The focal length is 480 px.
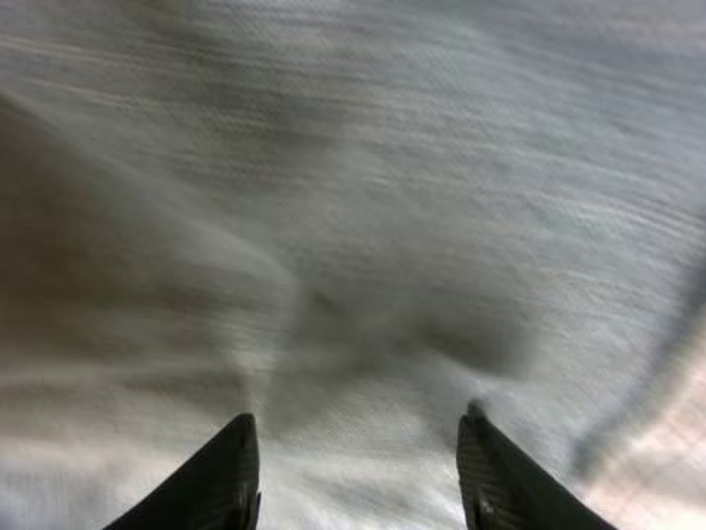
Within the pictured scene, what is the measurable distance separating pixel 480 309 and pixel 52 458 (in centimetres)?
13.1

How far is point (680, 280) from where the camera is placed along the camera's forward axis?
0.074 meters

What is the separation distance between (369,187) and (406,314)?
0.085ft

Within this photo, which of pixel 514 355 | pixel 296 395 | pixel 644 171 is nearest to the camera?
pixel 644 171

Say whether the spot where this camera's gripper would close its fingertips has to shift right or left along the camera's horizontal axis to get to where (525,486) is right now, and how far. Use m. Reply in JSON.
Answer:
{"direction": "right", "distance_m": 0.020}

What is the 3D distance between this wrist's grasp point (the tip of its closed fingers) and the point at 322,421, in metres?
0.020

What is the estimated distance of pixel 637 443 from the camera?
9.1cm

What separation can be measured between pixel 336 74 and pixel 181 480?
0.208 feet

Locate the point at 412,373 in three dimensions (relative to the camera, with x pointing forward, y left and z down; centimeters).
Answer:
(9.8, -1.2, 2.2)

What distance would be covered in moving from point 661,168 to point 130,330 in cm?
12.0

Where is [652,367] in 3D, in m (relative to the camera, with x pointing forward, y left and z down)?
(0.083, -0.053, 0.018)

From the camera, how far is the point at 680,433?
88 mm

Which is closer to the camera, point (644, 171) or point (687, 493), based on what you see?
point (644, 171)

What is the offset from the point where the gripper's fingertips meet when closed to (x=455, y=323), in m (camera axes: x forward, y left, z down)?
(-0.005, -0.016, -0.024)

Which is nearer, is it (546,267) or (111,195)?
(546,267)

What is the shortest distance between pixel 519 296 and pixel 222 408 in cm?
8.2

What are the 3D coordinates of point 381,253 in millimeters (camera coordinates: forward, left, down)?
(87, -5, -2)

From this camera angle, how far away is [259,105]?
0.080 metres

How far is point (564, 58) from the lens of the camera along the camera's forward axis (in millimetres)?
64

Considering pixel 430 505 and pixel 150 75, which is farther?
pixel 430 505

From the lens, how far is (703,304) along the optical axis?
7.5 cm

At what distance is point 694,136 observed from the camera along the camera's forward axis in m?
0.064

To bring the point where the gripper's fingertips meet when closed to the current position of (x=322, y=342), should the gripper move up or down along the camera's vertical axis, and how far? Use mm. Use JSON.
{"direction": "up", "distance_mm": 18}

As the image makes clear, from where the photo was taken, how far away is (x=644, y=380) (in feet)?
0.277

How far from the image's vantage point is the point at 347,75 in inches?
2.90

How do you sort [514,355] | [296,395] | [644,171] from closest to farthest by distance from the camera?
1. [644,171]
2. [514,355]
3. [296,395]

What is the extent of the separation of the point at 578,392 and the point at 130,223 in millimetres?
100
